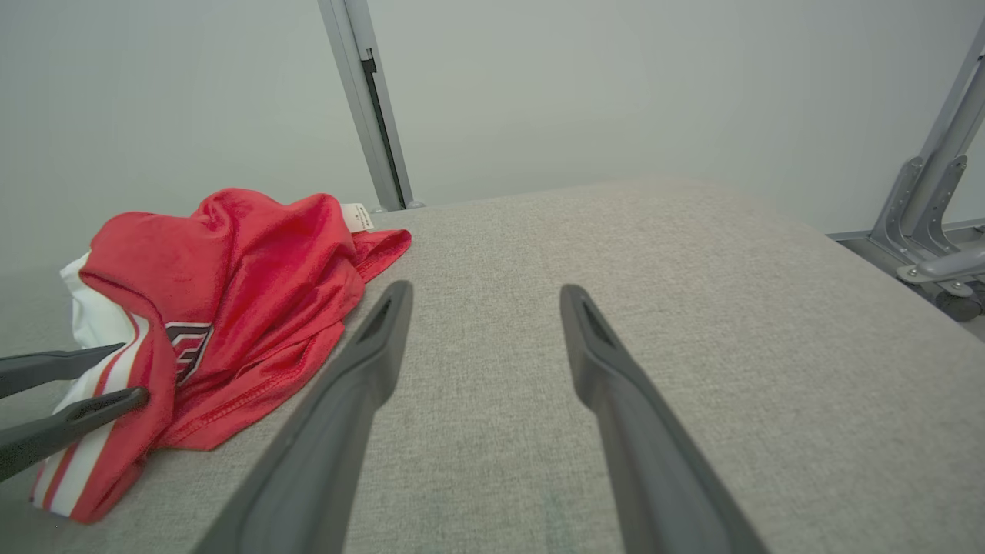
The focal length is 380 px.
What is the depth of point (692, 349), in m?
0.203
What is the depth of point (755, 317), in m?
0.217
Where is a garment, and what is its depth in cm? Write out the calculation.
Pixel: (224, 287)
Endpoints: (123, 214), (255, 421)
Size in the image = √((255 − 123)² + (421 − 214)²) = 246 px
Actual size ≈ 12.5 cm
Depth = focal length × actual size / size in the image = 380 × 12.5 / 246 = 19.3 cm
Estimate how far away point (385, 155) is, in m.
0.641
